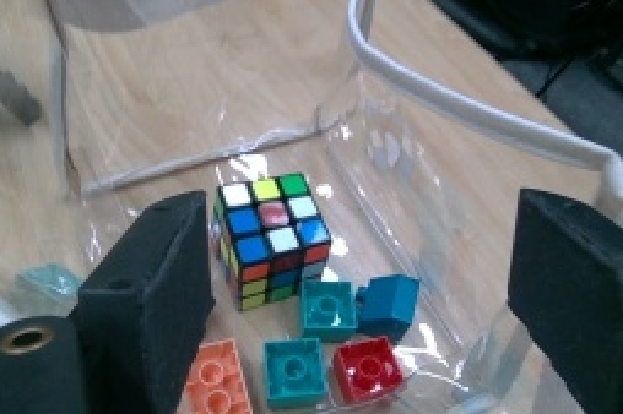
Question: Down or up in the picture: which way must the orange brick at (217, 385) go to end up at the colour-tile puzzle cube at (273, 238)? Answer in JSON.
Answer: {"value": "up"}

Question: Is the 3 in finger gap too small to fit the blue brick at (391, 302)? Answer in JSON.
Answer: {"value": false}

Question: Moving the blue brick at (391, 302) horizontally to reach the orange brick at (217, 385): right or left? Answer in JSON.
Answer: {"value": "left"}

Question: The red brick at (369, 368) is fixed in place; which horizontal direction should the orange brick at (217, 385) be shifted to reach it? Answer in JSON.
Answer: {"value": "right"}

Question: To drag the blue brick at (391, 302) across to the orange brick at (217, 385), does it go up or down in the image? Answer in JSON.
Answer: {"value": "down"}

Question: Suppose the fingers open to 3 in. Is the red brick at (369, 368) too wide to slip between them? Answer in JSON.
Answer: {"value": false}

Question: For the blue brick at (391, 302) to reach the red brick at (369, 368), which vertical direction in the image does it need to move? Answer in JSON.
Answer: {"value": "down"}

